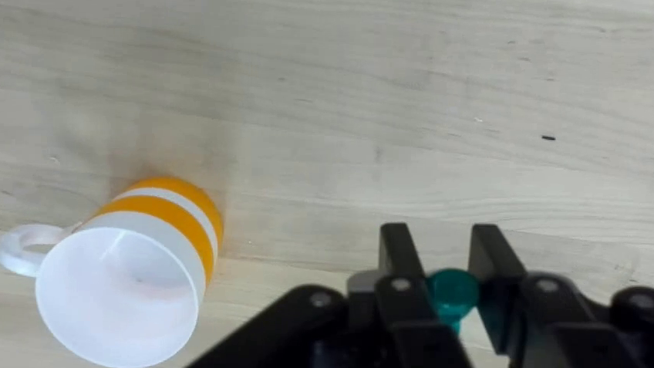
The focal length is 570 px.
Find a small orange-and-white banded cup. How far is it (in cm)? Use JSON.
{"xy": [123, 271], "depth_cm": 32.6}
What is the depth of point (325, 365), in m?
0.118
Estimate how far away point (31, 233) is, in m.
0.280
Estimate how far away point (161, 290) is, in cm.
33.6
